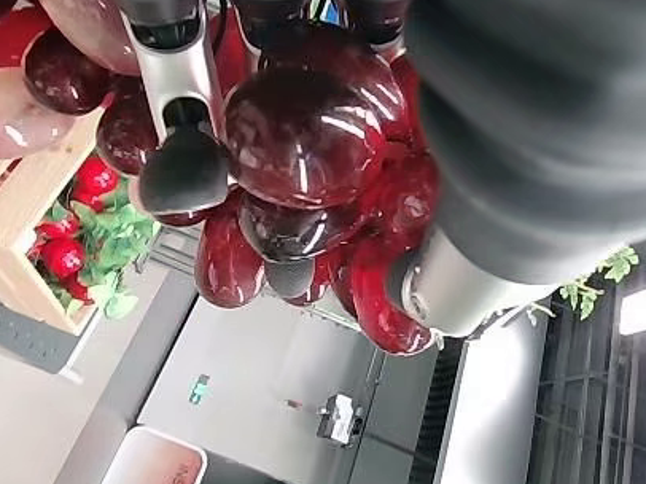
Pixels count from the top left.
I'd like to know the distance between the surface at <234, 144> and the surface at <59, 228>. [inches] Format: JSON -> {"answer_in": 28.9}
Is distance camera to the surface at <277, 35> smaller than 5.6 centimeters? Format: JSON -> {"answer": false}
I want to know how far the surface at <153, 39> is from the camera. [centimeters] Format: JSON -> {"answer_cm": 10.9}
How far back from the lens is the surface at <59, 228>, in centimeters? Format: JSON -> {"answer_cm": 74.5}
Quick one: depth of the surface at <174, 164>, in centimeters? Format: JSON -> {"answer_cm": 11.1}
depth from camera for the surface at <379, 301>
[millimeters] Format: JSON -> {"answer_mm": 129}
